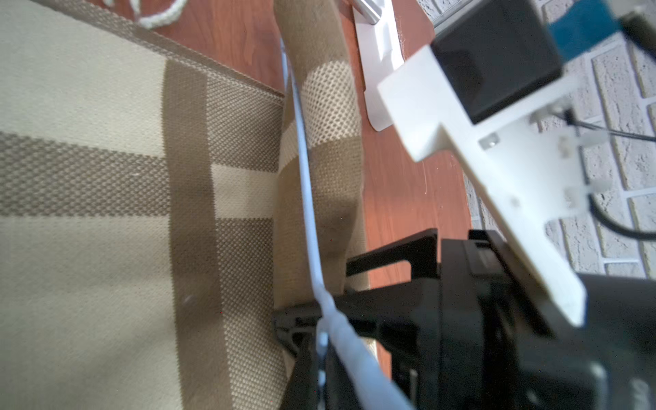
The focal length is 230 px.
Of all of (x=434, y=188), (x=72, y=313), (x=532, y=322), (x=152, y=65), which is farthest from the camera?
(x=434, y=188)

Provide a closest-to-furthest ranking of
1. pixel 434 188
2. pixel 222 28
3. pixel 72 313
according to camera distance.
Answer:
pixel 72 313 → pixel 222 28 → pixel 434 188

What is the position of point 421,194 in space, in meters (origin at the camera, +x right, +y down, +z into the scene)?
(0.156, -0.025, 0.362)

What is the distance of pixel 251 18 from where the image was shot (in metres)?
0.184

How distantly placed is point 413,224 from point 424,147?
0.261m

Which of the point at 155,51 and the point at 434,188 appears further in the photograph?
the point at 434,188

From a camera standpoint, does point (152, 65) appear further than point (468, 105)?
Yes

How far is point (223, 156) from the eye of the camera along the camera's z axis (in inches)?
5.87

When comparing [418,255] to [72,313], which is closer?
[72,313]

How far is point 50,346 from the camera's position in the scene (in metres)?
0.089

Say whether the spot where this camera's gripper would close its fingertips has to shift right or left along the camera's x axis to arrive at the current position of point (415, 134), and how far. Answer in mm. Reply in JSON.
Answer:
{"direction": "right", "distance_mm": 34}

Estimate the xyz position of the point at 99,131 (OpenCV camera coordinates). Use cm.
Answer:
(-10.5, -3.6, 10.9)

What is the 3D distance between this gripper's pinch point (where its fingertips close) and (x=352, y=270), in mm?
67

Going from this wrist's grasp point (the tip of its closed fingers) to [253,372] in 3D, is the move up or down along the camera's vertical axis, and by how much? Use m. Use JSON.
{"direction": "down", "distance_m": 0.042}

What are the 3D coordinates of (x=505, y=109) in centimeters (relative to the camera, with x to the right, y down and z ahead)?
(5.8, -3.0, 7.3)

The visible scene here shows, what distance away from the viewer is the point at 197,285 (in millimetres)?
127

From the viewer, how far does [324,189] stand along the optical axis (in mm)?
117

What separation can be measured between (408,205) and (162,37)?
300mm

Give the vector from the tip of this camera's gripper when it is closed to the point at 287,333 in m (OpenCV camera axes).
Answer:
(-0.018, 0.006, 0.019)

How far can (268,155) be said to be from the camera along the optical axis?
0.172 m

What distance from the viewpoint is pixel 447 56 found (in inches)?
3.11

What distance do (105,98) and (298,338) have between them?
14.5 cm

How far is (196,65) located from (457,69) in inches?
5.91

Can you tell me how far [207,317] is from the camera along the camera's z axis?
0.128 meters

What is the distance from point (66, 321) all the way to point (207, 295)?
5.4 centimetres

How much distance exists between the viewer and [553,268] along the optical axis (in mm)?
76

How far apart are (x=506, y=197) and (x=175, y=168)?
0.154 metres
